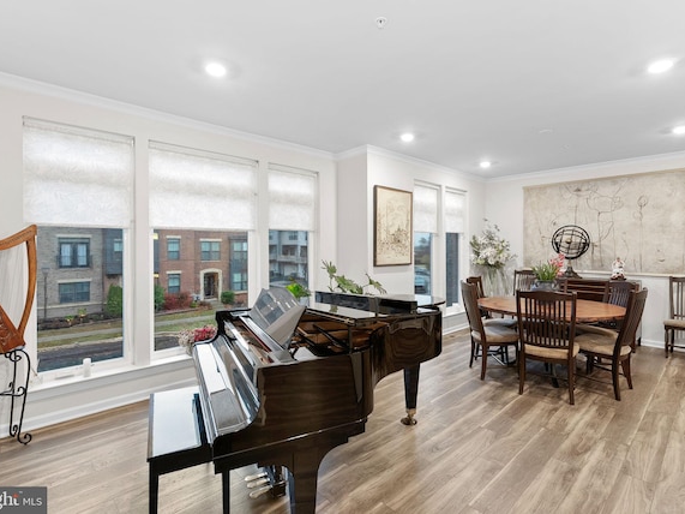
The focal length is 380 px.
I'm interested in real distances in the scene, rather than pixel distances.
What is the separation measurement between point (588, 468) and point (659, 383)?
2.21 meters

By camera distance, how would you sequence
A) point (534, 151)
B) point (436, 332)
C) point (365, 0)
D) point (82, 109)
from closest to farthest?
point (365, 0) < point (436, 332) < point (82, 109) < point (534, 151)

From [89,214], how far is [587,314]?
15.1 feet

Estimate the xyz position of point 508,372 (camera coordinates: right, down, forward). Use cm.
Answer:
(184, 129, 417)

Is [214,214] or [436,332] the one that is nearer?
[436,332]

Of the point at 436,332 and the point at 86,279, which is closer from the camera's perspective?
the point at 436,332

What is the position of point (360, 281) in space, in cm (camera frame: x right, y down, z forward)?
(23, 31, 472)

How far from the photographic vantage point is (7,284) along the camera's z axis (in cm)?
287

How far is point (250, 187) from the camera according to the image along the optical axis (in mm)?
4246

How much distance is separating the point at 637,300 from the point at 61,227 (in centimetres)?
504

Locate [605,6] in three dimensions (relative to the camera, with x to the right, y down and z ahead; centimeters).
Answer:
(139, -133, 198)

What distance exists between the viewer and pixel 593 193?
18.4 feet

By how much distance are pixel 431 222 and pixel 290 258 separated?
7.65 ft

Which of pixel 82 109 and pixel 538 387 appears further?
pixel 538 387

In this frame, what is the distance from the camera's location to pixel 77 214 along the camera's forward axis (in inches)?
124

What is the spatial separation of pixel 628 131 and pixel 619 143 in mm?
510

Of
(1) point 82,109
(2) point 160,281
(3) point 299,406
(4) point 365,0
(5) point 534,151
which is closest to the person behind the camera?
(3) point 299,406

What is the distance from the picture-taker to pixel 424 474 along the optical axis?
2323 mm

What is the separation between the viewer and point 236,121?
12.4ft

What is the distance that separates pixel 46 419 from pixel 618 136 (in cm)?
615

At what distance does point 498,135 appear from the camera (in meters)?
4.19

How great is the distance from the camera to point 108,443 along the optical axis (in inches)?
107

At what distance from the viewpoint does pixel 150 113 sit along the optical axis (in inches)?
137
